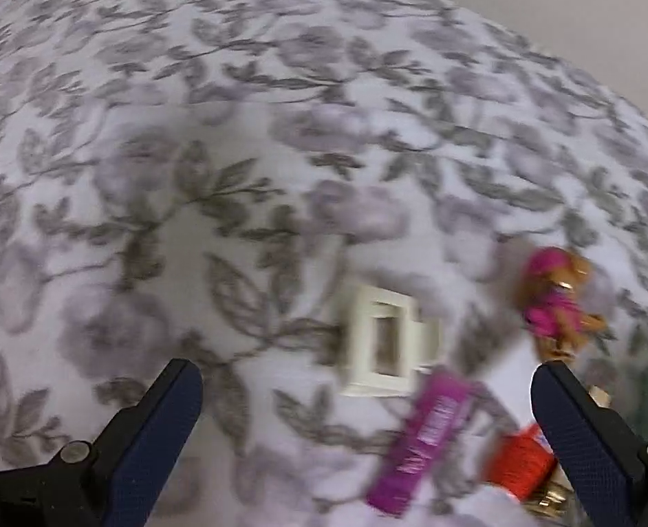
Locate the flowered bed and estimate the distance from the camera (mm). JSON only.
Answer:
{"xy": [104, 159], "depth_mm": 268}

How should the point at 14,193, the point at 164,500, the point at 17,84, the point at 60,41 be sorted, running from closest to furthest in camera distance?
1. the point at 164,500
2. the point at 14,193
3. the point at 17,84
4. the point at 60,41

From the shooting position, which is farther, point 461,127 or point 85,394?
point 461,127

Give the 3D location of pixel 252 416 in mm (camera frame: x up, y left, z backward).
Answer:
(-78, 38, -204)

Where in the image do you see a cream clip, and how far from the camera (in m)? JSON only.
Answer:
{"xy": [386, 349], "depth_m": 0.210}

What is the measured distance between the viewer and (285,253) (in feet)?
0.813

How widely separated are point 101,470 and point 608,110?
49.1 centimetres

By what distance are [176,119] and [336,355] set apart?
205 mm

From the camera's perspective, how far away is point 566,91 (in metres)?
0.356

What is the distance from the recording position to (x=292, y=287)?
0.238 m

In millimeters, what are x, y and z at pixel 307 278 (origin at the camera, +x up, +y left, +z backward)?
(-9, 10, -242)

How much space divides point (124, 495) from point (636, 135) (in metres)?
0.492

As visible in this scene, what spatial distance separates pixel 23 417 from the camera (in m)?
0.185

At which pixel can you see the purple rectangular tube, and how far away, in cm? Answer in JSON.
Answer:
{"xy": [425, 451], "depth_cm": 19.2}

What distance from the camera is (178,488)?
0.598ft

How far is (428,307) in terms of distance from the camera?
24.0 cm

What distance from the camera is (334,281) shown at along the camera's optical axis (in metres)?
0.243

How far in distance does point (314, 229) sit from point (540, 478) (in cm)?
19.5

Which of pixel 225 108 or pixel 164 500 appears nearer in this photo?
pixel 164 500

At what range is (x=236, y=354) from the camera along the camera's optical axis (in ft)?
0.715
